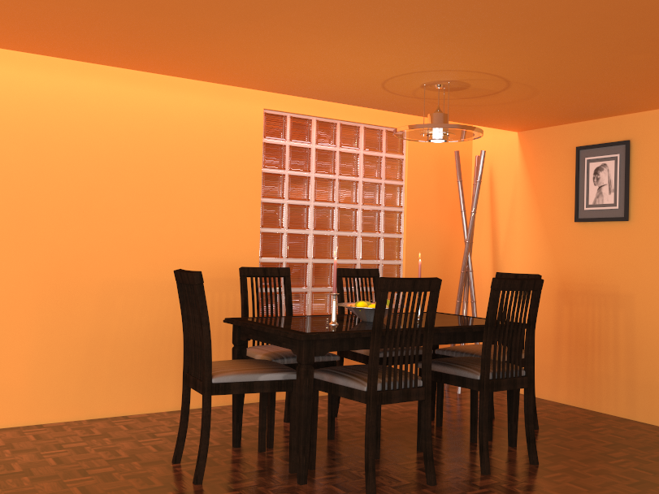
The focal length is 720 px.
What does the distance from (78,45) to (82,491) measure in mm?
1762

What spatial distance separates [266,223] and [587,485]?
225 cm

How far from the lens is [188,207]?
13.0 ft

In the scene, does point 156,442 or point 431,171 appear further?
point 431,171

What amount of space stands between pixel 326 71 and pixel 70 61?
4.39ft

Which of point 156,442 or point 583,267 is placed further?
point 583,267

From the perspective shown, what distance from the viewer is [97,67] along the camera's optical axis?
3692 mm

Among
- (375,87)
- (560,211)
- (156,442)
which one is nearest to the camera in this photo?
(156,442)

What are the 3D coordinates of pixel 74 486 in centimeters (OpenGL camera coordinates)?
(-94, -88, -267)

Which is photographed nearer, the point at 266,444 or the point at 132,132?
the point at 266,444

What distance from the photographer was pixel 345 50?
2944 mm

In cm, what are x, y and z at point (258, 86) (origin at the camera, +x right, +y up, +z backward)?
(-36, 81, -364)

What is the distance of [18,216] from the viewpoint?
350 centimetres

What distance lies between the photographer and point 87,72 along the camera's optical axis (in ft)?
12.0

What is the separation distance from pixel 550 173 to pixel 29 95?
304 cm

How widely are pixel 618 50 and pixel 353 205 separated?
6.84ft

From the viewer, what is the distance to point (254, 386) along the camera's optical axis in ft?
9.29

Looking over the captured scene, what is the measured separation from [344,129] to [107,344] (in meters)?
1.93

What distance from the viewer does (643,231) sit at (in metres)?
3.97

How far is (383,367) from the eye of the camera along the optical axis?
8.84 ft

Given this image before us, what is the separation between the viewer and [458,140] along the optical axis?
11.9 feet

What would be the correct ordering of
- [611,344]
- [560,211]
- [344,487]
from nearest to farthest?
1. [344,487]
2. [611,344]
3. [560,211]

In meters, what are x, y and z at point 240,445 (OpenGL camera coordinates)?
(-0.40, -0.90, -3.28)
